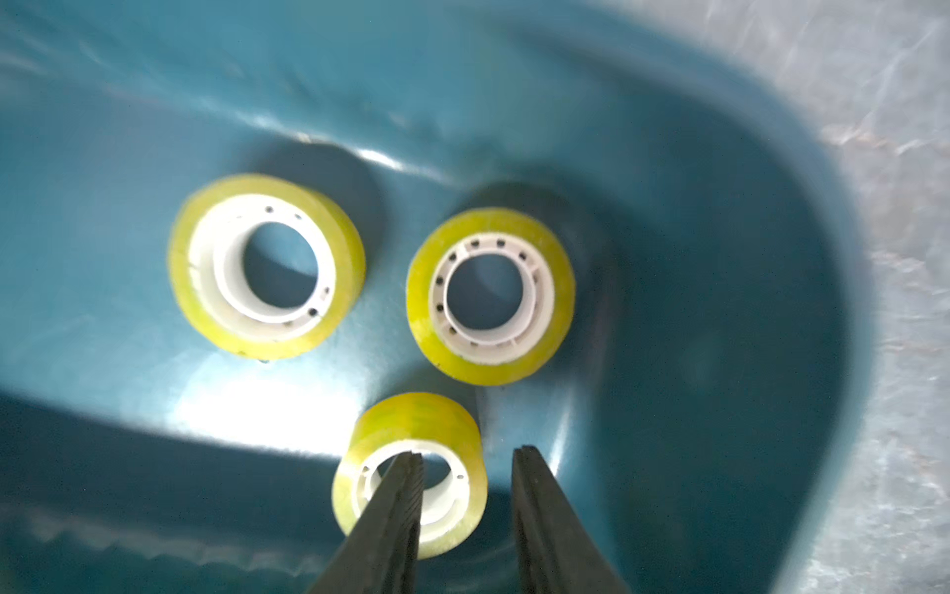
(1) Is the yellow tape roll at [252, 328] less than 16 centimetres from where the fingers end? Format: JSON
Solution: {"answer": true}
